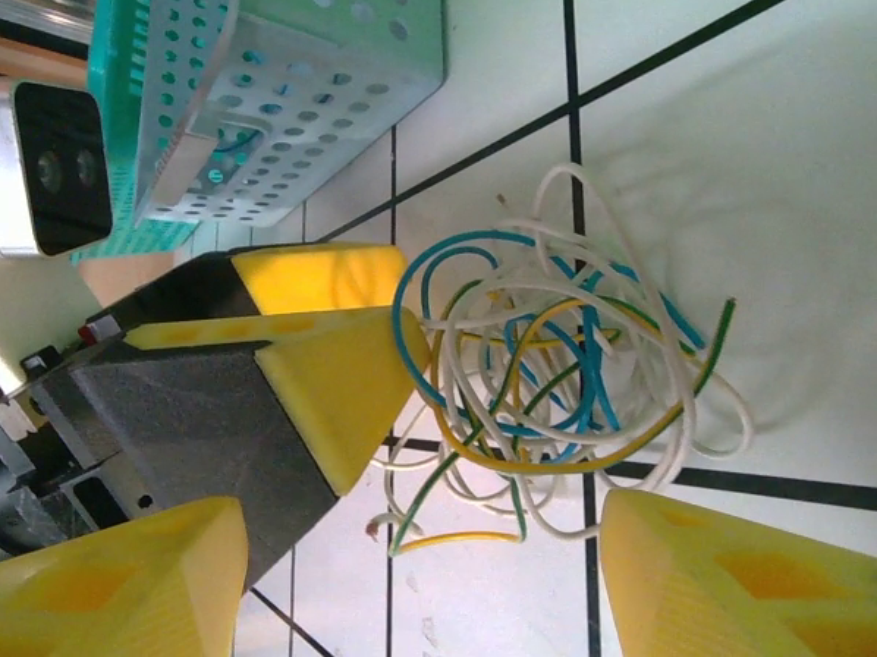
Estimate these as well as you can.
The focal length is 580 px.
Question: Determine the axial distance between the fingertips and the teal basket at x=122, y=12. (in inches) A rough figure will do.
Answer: 13 in.

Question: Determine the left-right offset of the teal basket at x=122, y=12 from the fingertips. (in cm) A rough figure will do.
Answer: 18 cm to the left.

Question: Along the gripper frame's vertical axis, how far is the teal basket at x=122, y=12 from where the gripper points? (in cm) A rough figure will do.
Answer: 8 cm up.

